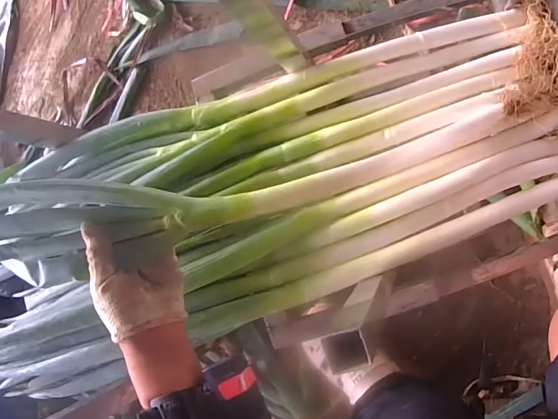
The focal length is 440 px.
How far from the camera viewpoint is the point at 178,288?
1.201ft

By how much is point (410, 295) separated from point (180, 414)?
0.26 m

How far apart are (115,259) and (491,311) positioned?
1.678 feet

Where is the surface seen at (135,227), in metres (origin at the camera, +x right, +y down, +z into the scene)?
(-0.120, 0.016, 0.350)

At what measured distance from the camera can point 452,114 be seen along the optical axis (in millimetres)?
393

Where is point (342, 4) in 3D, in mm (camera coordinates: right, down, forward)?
(91, -320, 626)

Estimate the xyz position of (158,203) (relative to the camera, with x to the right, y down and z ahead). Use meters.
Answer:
(-0.098, -0.004, 0.344)

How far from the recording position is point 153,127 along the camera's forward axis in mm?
474

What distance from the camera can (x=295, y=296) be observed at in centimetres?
42.8

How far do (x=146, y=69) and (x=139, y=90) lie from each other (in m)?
0.04

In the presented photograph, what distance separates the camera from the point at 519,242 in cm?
56.4

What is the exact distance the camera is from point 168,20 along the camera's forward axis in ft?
2.35

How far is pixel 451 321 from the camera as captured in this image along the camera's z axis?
1.946 feet

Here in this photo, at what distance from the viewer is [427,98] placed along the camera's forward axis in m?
0.40

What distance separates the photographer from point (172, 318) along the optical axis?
339 millimetres
